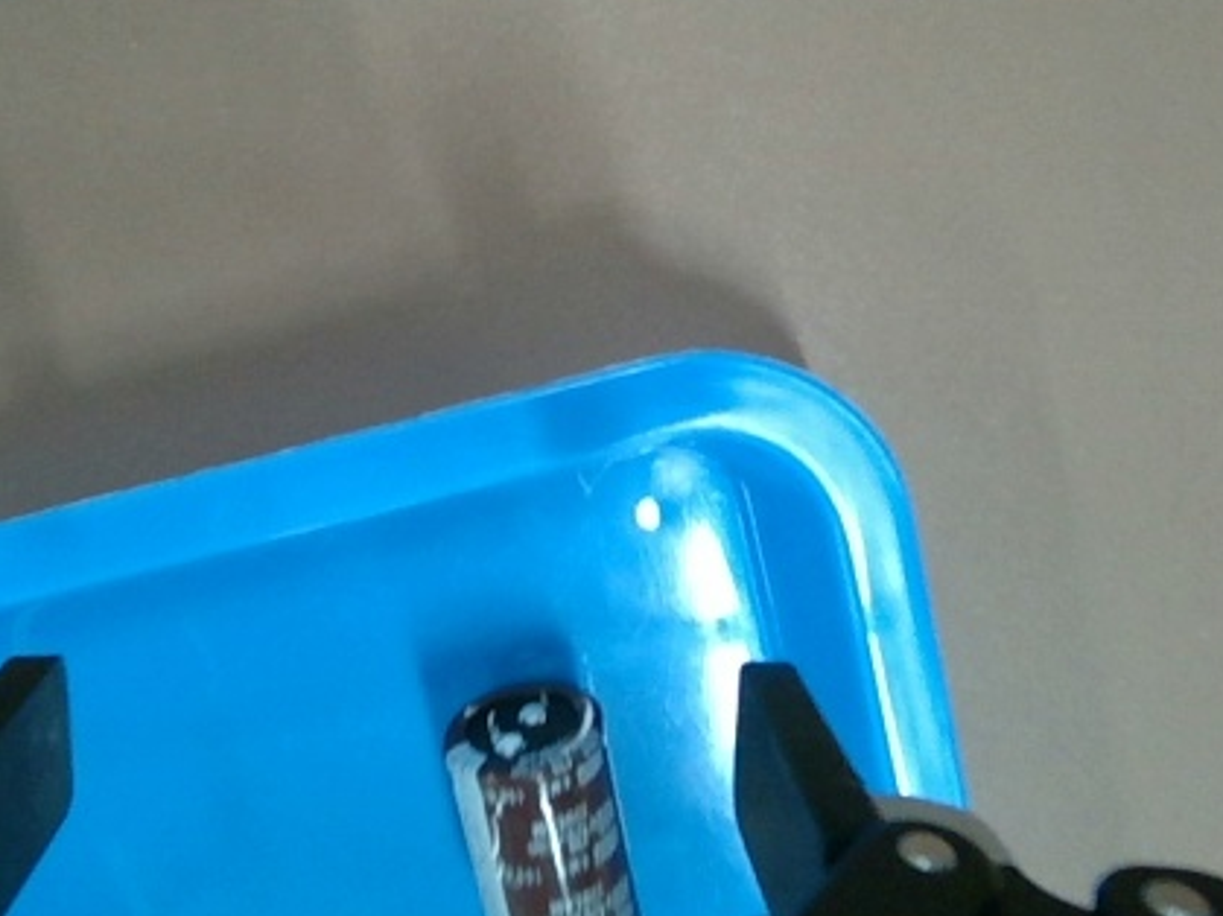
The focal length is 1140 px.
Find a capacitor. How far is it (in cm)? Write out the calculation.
Pixel: (550, 841)
Edges: (472, 850), (623, 820)
Span in pixels = sqrt((623 - 472)**2 + (850 - 820)**2) = 154 px
Real span ~ 2.8 cm
Depth = focal length * real span / span in pixels = 1140 * 2.8 / 154 = 20.7 cm
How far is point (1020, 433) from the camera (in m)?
0.22
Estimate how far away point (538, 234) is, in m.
0.21
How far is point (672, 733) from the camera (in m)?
0.23
